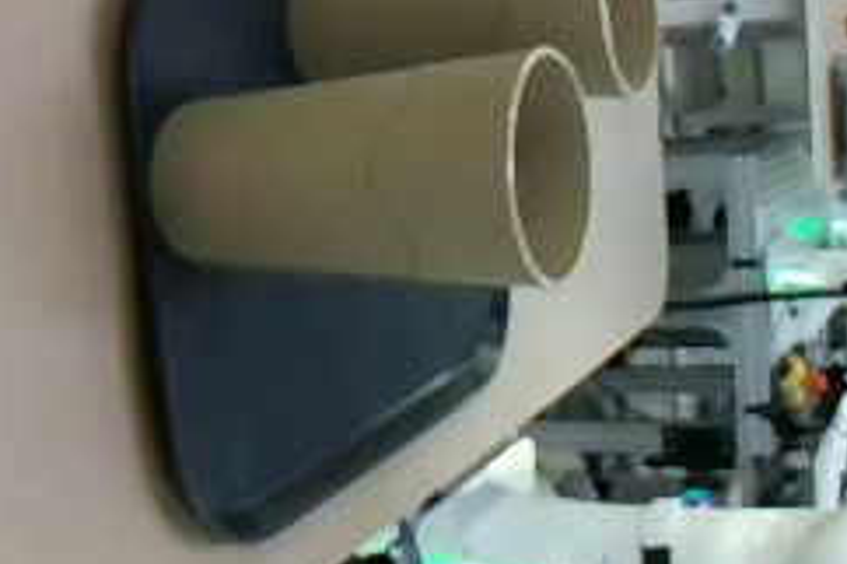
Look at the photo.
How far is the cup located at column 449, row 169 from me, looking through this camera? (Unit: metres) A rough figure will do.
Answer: 0.42
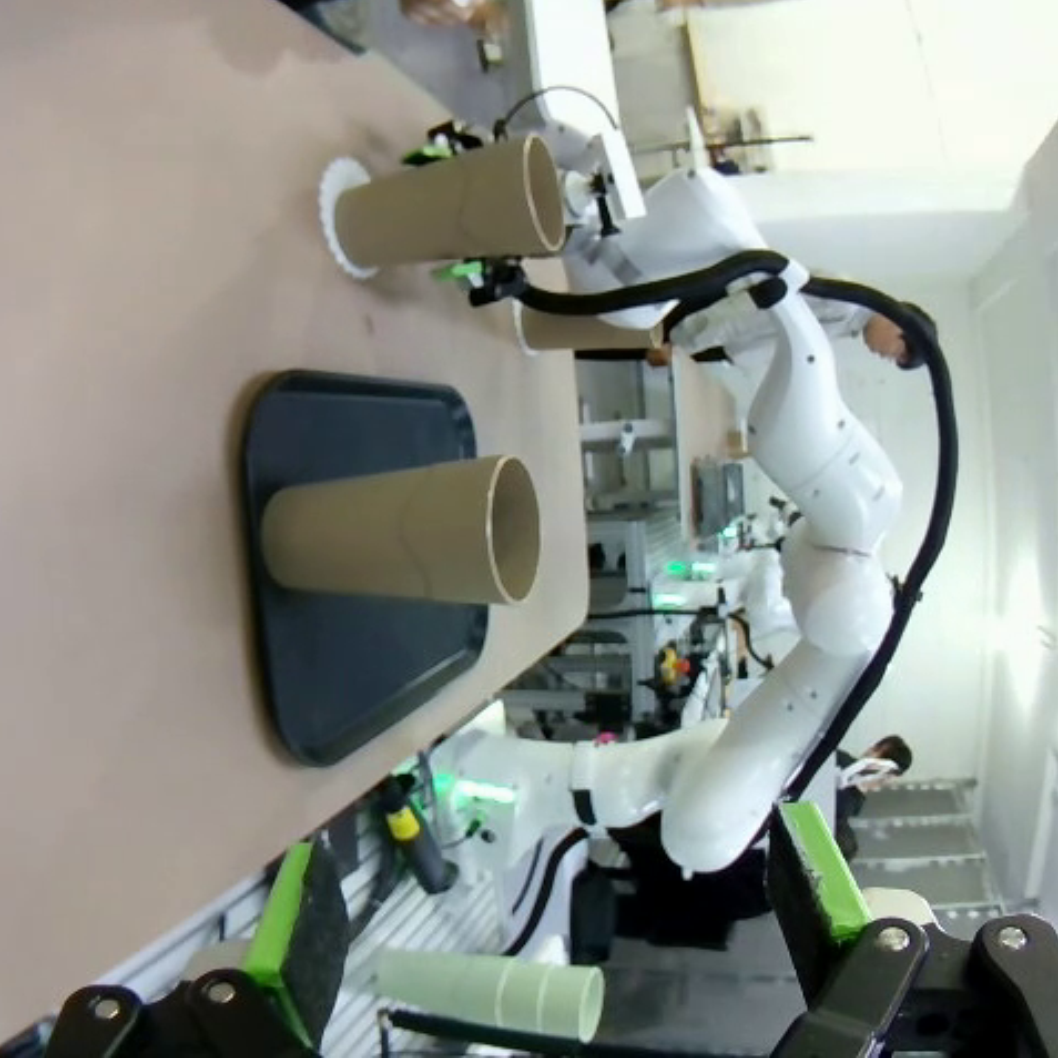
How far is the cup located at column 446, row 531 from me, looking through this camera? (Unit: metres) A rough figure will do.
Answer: 0.42
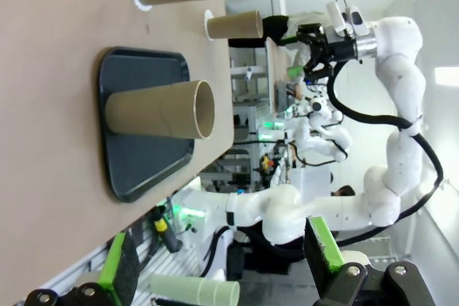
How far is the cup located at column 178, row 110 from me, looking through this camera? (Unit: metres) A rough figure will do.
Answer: 0.42
